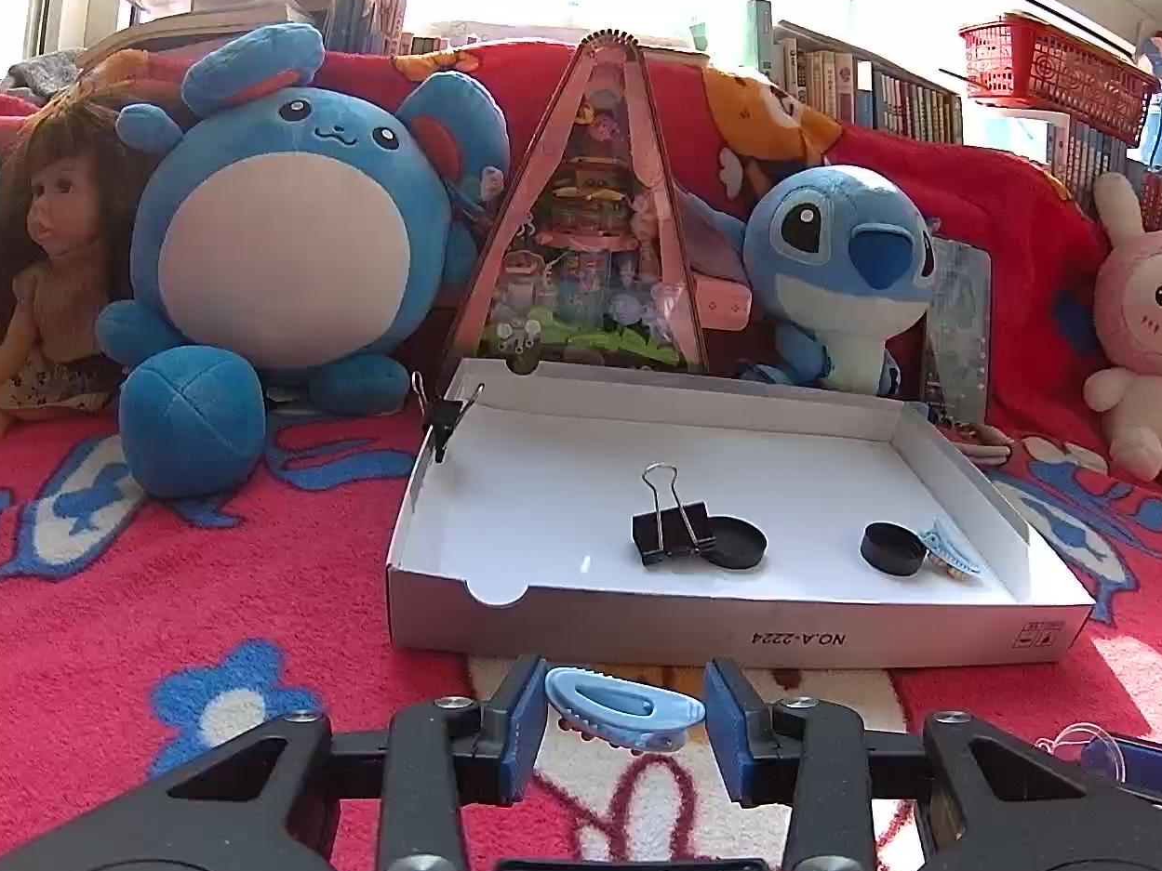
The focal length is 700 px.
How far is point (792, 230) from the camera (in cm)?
42.2
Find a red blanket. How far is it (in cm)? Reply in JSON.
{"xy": [169, 588], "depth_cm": 24.0}
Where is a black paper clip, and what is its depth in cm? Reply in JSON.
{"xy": [671, 528], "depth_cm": 30.8}
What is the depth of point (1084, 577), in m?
0.351
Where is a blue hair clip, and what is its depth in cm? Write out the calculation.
Pixel: (621, 715)
Opposite edges: (613, 744), (629, 680)
Size in the image = sqrt((629 - 613)^2 + (744 - 680)^2) = 66 px
True size ≈ 1.5 cm
Depth = focal length * true size / size in the image = 700 * 1.5 / 66 = 15.9 cm
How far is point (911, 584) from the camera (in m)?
0.322
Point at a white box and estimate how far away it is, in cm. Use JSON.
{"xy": [727, 629], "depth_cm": 24.4}
